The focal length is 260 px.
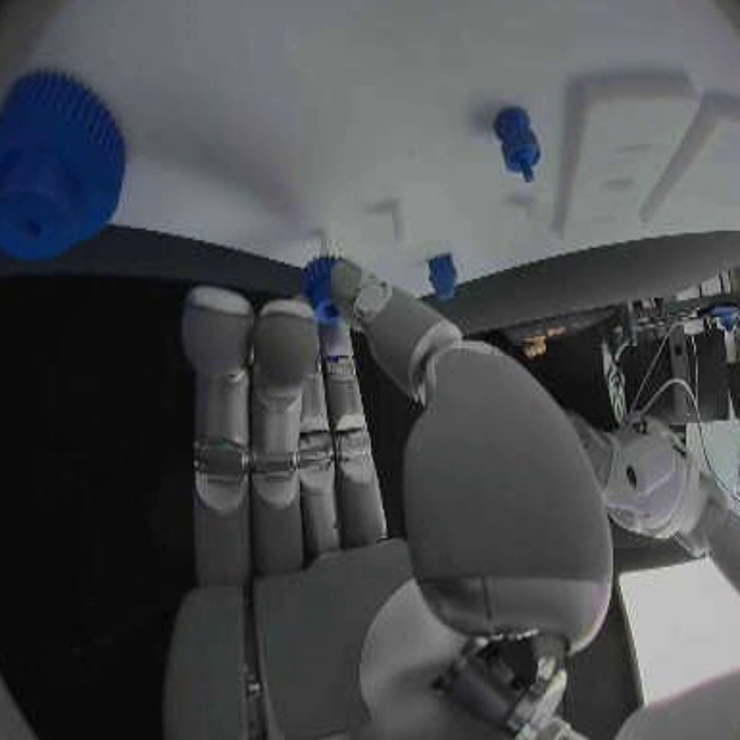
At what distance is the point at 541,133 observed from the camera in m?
0.072

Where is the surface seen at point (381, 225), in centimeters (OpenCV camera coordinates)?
(0.6, -6.4, 13.5)

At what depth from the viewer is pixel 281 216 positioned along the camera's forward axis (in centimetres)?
11.2

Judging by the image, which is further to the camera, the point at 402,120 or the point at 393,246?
the point at 393,246

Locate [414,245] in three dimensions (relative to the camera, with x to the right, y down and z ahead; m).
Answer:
(0.028, -0.066, 0.161)

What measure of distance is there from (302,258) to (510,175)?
0.121 m

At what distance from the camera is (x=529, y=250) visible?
0.175m

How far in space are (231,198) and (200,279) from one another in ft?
0.291

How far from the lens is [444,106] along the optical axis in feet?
0.221

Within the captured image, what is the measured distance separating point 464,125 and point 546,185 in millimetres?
61

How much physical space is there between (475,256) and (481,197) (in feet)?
0.246

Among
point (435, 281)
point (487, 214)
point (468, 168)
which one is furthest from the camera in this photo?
point (435, 281)

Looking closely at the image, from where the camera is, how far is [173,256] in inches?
4.82

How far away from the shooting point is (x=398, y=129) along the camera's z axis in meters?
0.077

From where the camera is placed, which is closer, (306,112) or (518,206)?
(306,112)

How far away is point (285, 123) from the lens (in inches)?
2.66

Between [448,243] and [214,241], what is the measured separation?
0.140 metres

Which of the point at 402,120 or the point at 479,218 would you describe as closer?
the point at 402,120

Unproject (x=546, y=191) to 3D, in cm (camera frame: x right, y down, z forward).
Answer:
(9.1, -7.7, 10.5)

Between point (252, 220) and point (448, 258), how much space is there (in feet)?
0.427

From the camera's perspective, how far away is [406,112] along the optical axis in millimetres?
70

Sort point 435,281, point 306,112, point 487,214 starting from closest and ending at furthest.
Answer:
point 306,112, point 487,214, point 435,281

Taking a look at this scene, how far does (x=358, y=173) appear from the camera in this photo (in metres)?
0.096
